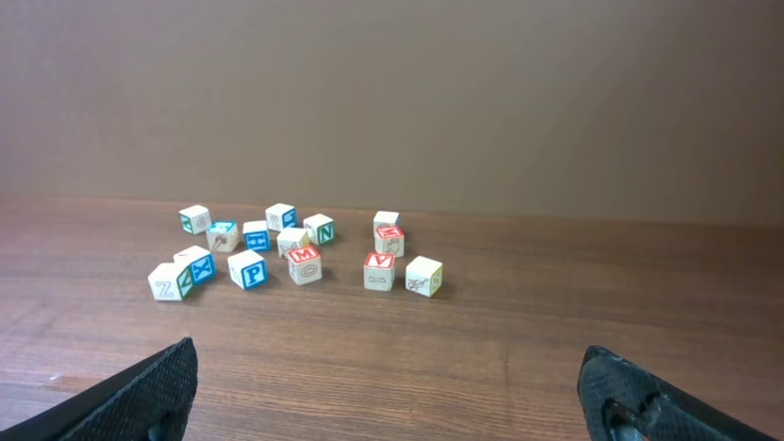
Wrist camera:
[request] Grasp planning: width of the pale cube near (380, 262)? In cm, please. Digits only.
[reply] 3.4
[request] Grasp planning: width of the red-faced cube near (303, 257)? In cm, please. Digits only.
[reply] 3.4
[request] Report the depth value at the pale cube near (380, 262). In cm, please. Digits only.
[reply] 43.7
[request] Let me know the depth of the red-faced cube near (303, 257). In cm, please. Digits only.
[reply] 44.6
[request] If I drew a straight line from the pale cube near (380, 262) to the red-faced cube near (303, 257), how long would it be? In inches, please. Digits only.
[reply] 3.4
